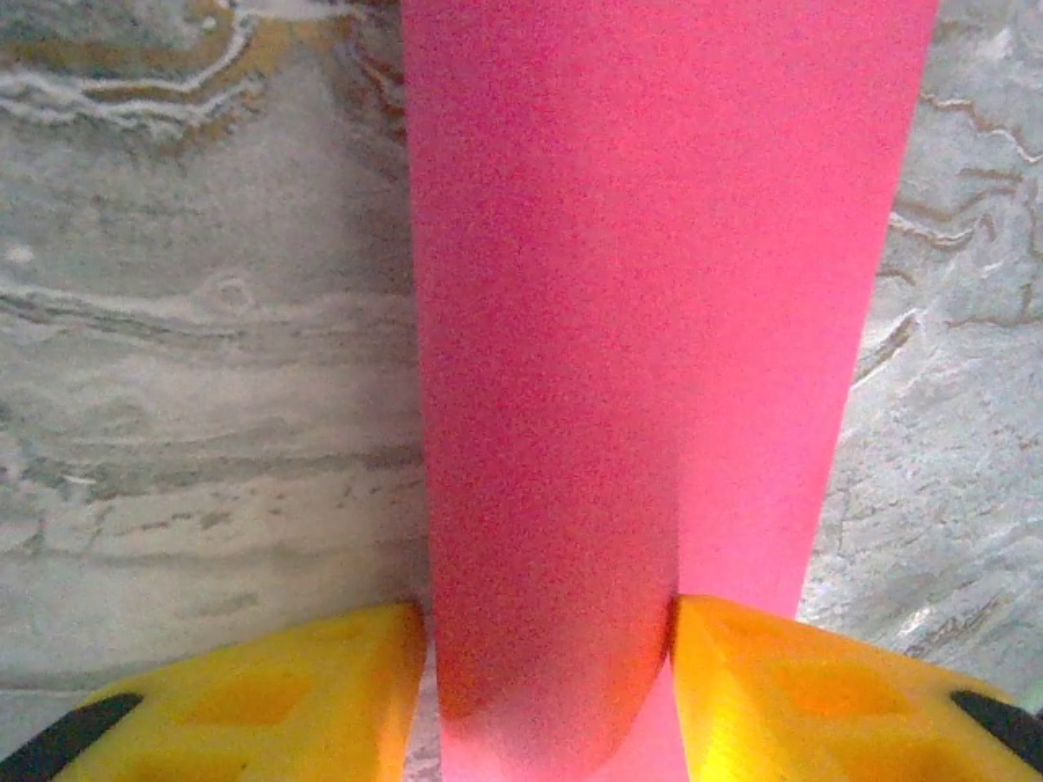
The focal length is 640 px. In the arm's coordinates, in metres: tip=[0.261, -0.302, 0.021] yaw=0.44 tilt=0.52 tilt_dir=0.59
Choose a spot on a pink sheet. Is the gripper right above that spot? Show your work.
Pink sheet: at (654, 183)
Spot straight below the gripper: (538, 632)
Offset right in the picture: about 0.013 m
Offset up in the picture: about 0.062 m
Picture right, in the arm's axes = (cos(yaw), sin(yaw)) = (cos(0.44), sin(0.44)) = (0.905, 0.426)
Picture up, in the arm's axes = (-sin(yaw), cos(yaw)) = (-0.426, 0.905)
Move = offset right * picture right + offset up * picture up = 0.013 * (0.905, 0.426) + 0.062 * (-0.426, 0.905) = (-0.015, 0.062) m
New position = tip + move = (0.261, -0.302) + (-0.015, 0.062) = (0.246, -0.240) m
Distance to move = sqrt((-0.015)^2 + 0.062^2) = 0.064 m
Lined up (within 0.02 m)? 0.064 >= 0.02, so no
